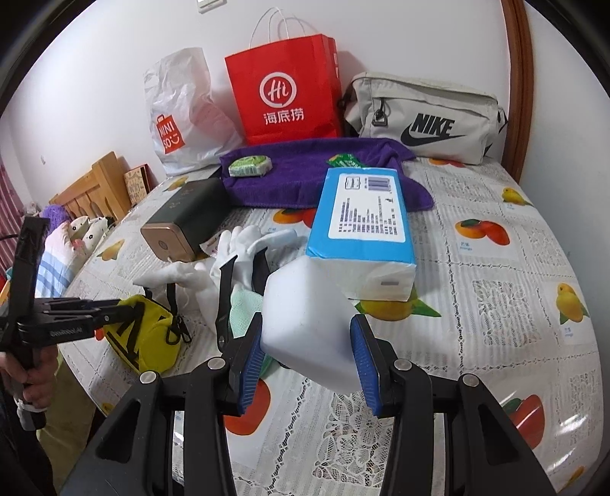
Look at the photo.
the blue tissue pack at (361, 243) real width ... 8.5 centimeters.
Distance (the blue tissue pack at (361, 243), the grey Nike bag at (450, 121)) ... 39.3 centimeters.
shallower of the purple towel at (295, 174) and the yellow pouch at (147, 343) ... The yellow pouch.
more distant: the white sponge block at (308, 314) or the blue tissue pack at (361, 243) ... The blue tissue pack.
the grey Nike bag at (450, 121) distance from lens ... 34.8 centimeters.
